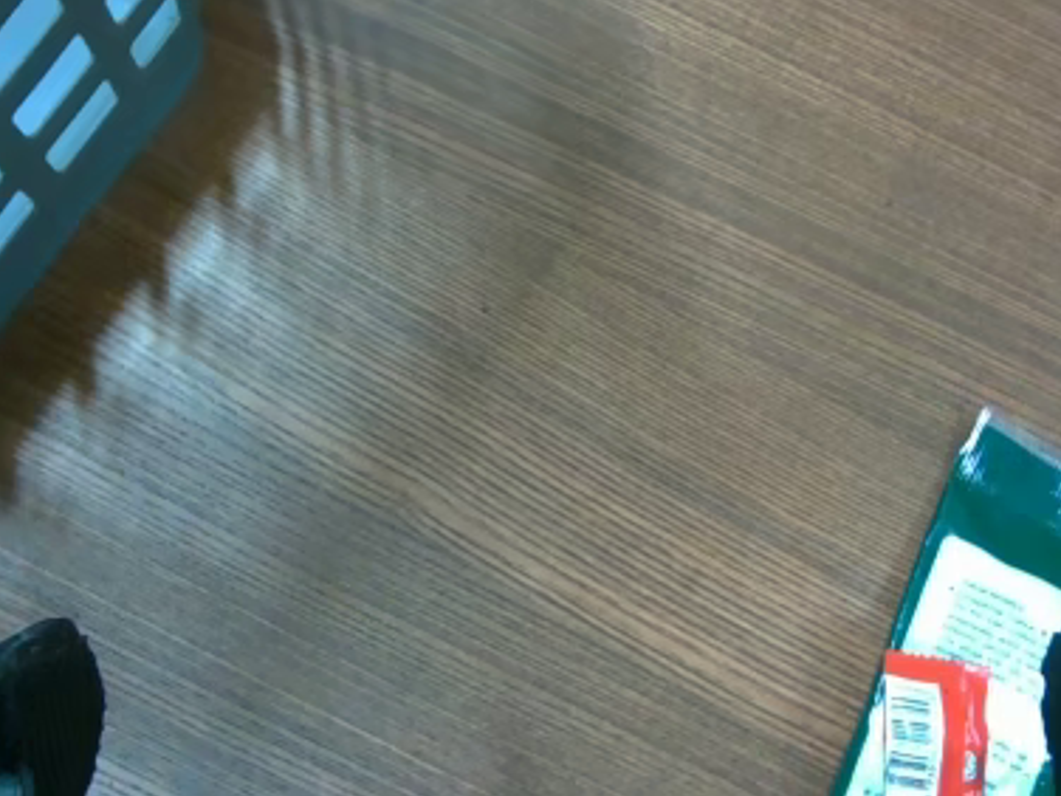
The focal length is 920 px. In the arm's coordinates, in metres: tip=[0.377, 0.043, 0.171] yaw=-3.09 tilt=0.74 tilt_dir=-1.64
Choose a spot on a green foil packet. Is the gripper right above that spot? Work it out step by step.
Green foil packet: pixel (1056, 543)
Going straight down, the gripper lands at: (506, 631)
Gap right in the image ≈ 0.175 m
Gap up in the image ≈ 0.028 m
Image right, in the arm's axes = (cos(yaw), sin(yaw)) = (cos(-3.09), sin(-3.09)) = (-0.999, -0.052)
Image up, in the arm's axes = (-sin(yaw), cos(yaw)) = (0.052, -0.999)
Move = gap right · image right + gap up · image up = 0.175 · (-0.999, -0.052) + 0.028 · (0.052, -0.999) = (-0.173, -0.037) m
Goal = tip + move = (0.377, 0.043) + (-0.173, -0.037) = (0.204, 0.006) m
Distance to move = √((-0.173)² + (-0.037)²) = 0.177 m
Lined up (within 0.02 m)? 0.177 ≥ 0.02, so no
